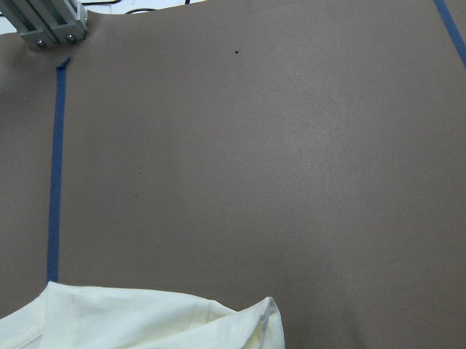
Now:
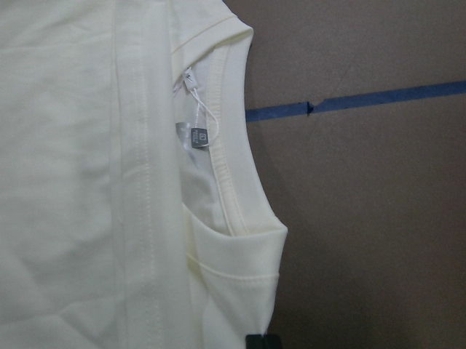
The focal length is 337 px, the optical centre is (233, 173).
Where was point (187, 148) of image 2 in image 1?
out of view
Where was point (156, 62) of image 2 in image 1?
out of view
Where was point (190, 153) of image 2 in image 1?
out of view
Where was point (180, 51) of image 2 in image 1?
out of view
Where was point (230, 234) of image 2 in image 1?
out of view
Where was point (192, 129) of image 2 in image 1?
out of view
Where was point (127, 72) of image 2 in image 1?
out of view
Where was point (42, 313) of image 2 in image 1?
out of view
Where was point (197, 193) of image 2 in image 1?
out of view
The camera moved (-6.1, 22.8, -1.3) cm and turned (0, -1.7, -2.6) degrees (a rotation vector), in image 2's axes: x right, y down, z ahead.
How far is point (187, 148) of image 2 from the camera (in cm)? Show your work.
Same point in image 1: out of view, so can't triangulate
Depth by eye ~ 22.8 cm
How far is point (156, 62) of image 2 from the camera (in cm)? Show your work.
Same point in image 1: out of view, so can't triangulate
Depth by eye ~ 24.3 cm
